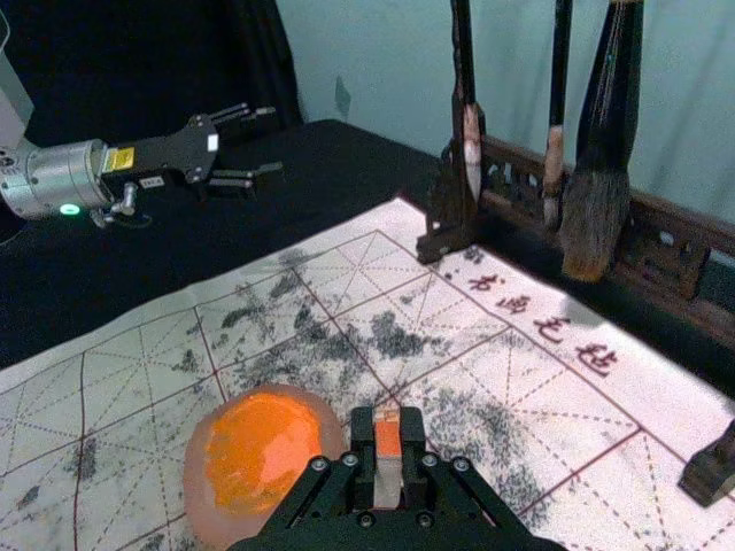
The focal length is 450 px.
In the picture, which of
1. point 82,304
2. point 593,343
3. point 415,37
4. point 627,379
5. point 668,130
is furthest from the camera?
point 415,37

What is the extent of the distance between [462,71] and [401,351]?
0.654 feet

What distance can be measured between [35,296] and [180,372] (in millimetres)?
267

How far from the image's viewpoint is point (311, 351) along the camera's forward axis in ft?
1.120

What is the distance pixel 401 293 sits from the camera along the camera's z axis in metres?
0.378

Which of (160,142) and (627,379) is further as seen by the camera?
(160,142)

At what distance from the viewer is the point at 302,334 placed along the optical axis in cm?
35.9

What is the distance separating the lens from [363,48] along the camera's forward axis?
66.6cm

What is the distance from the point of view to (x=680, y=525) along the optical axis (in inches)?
7.88

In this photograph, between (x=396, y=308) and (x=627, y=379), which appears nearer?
(x=627, y=379)

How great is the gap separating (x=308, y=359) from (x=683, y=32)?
0.342 metres

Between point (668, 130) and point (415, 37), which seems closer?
point (668, 130)

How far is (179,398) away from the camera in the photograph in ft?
1.077

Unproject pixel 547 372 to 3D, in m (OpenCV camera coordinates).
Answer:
(0.113, 0.060, 0.279)

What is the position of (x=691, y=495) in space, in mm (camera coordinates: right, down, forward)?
(151, 102, 207)

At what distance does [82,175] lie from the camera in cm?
35.7

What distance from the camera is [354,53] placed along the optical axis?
693 mm

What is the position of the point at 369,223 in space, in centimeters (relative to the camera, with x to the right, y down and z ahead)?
(0.5, -5.7, 48.9)

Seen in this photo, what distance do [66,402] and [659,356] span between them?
0.419 m

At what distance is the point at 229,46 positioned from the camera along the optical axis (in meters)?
0.884

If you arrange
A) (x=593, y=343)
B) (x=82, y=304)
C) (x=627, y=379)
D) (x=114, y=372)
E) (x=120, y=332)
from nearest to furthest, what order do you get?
(x=627, y=379), (x=593, y=343), (x=114, y=372), (x=120, y=332), (x=82, y=304)

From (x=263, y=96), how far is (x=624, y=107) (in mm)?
837

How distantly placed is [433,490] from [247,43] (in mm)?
926
